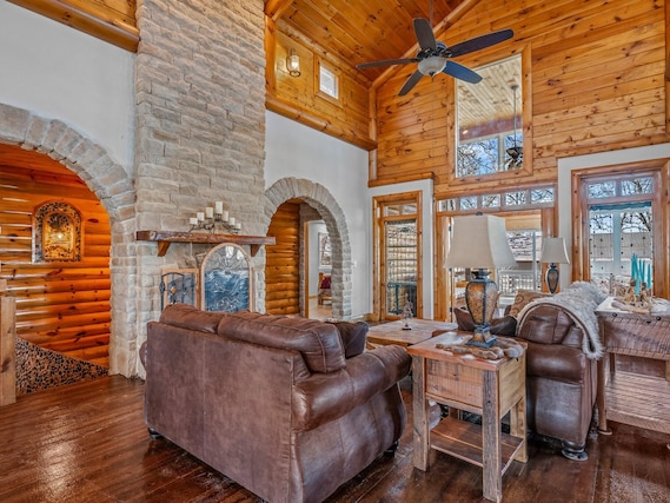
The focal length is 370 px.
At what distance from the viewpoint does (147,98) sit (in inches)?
154

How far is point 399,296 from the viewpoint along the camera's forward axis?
719cm

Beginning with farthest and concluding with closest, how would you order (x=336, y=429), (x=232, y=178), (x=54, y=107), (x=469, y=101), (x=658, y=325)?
(x=469, y=101) > (x=232, y=178) > (x=54, y=107) > (x=658, y=325) > (x=336, y=429)

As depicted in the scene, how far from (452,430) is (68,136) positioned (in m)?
4.15

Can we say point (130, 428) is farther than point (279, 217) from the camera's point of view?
No

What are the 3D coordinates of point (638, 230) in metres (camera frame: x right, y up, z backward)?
(4.08, 0.28, -4.93)

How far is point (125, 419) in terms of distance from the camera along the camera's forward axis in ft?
9.46

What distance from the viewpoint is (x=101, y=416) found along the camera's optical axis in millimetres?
2933

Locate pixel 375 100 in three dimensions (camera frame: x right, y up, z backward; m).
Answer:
(0.82, 3.07, -7.48)

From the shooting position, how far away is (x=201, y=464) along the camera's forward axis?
2.27m

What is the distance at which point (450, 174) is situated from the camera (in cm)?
645

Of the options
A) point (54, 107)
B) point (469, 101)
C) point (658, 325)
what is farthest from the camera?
point (469, 101)

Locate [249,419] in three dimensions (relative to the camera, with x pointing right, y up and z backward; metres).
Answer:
(-0.43, -0.84, -1.84)

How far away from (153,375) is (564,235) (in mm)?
5515

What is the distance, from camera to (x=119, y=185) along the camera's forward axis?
3.81 m

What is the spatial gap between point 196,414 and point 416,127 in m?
6.25

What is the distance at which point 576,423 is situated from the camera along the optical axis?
2.25m

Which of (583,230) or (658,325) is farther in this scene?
(583,230)

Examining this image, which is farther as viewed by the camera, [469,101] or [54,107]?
[469,101]

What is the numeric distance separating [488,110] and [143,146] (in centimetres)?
622

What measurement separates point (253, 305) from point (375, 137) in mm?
4388

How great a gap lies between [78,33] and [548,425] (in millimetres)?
5212

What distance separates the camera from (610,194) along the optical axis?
16.8 ft
